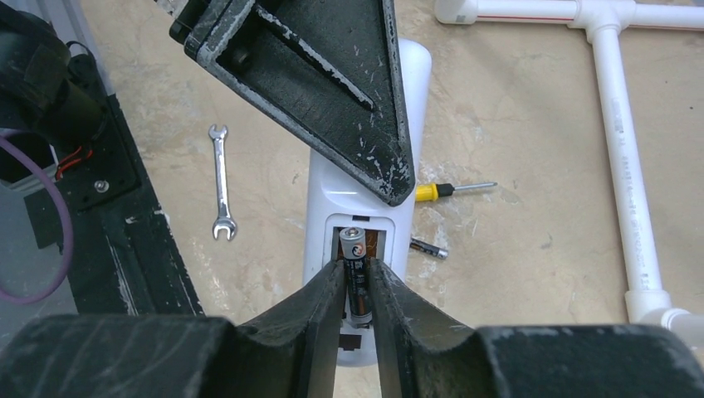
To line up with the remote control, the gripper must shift left.
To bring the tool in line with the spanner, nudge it left.
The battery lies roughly one centimetre from the fingertips.
